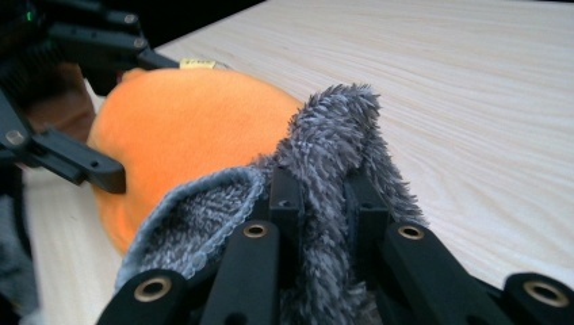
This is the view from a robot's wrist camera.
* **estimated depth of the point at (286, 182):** 8.2 cm
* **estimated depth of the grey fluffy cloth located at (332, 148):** 8.6 cm
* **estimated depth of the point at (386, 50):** 35.7 cm
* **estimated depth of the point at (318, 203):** 8.0 cm
